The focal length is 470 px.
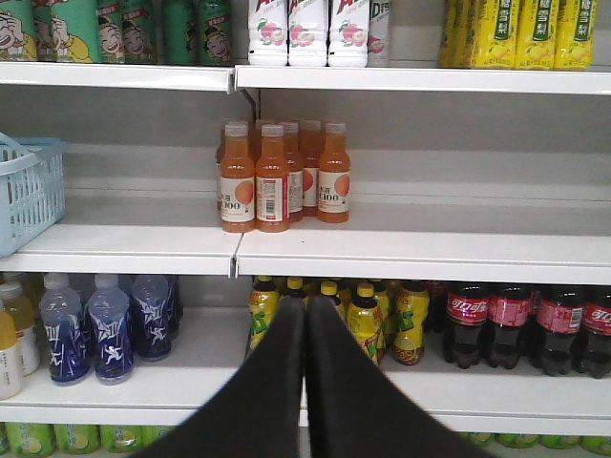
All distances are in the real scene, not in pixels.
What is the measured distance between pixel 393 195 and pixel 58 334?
0.745 metres

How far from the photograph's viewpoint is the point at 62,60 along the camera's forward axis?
28.16 inches

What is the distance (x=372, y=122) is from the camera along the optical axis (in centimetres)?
105.5

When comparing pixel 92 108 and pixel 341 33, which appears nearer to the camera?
pixel 341 33

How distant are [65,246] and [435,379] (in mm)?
733

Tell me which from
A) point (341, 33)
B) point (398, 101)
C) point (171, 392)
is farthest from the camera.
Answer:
point (398, 101)

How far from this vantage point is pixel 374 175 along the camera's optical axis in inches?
42.82

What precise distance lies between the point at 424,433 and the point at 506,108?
1095 millimetres

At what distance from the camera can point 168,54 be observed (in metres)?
0.956

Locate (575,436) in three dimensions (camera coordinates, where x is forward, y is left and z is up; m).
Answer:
(1.093, -0.624, -0.511)

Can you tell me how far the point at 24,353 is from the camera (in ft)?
2.943

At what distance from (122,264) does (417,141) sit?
0.670 metres

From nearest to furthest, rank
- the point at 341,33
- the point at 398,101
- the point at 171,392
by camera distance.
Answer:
the point at 341,33 < the point at 171,392 < the point at 398,101

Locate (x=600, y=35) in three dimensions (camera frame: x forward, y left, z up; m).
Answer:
(0.964, -0.603, 0.365)

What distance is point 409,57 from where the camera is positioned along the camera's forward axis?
3.275 ft

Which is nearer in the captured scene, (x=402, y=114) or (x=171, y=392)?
(x=171, y=392)

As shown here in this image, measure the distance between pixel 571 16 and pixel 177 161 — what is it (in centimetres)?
80.5

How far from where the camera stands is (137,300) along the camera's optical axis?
94.6 centimetres

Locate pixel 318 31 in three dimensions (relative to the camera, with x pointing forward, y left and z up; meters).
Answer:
(0.752, -0.023, 0.290)

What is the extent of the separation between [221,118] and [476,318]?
0.684 meters

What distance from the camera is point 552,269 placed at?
0.771 meters

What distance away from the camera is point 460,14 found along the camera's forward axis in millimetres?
867

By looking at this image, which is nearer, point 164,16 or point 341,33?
point 341,33
